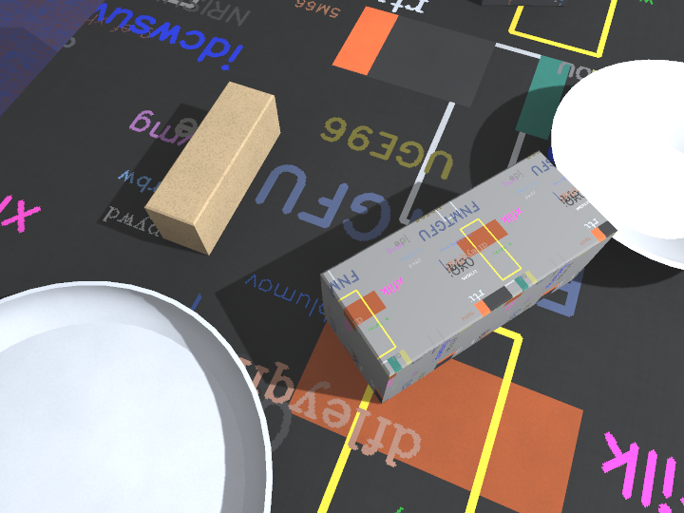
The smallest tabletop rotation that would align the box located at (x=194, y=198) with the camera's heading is 23°.
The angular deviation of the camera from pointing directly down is 27°.
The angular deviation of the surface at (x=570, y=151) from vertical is 47°.
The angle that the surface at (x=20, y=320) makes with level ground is 48°.
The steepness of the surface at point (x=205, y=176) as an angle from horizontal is 0°.
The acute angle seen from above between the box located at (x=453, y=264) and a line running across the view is 32°.
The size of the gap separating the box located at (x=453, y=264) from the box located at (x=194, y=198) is 6.1 centimetres.
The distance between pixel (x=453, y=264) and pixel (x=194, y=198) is 11.2 centimetres.
